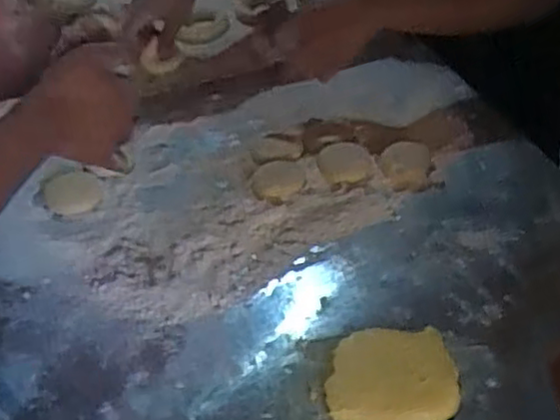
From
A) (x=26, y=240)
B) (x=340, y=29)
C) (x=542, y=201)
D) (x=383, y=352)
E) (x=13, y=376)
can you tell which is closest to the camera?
(x=383, y=352)

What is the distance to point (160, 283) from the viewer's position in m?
0.680

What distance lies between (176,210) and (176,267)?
0.327 ft

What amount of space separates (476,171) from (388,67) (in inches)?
10.18

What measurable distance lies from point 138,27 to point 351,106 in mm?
340

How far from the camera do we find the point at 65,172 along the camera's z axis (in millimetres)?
832

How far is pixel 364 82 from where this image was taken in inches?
37.70

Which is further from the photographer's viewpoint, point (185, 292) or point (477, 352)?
point (185, 292)

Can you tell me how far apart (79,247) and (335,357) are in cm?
32.6

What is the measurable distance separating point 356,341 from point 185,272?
202 mm

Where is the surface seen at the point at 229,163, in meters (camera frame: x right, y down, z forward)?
(-0.060, -0.056, 0.830)

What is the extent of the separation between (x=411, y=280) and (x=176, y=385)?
23.9cm

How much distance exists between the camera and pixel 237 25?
1.094 metres

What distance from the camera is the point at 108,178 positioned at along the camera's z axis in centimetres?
84.2

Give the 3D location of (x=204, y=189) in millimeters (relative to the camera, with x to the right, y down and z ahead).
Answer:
(-87, -24, 803)

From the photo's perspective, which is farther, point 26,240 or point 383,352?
point 26,240

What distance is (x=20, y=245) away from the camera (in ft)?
2.520

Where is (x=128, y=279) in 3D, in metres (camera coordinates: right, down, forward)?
(-0.151, 0.071, 0.692)

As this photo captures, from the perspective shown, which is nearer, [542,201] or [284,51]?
[542,201]

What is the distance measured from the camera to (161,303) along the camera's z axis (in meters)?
0.664

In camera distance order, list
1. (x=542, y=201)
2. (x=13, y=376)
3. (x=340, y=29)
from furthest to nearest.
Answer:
1. (x=340, y=29)
2. (x=542, y=201)
3. (x=13, y=376)

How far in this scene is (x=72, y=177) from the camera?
2.704 ft

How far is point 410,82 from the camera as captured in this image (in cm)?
97.1
